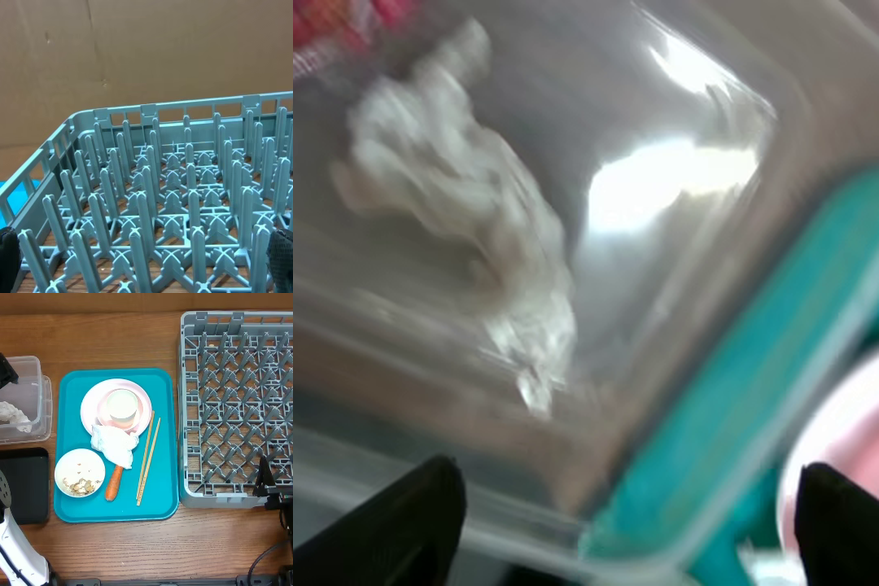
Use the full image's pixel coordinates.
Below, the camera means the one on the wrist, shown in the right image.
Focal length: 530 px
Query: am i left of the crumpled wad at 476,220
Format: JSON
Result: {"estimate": false}
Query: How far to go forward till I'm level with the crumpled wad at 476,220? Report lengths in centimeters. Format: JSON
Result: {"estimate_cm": 12.7}
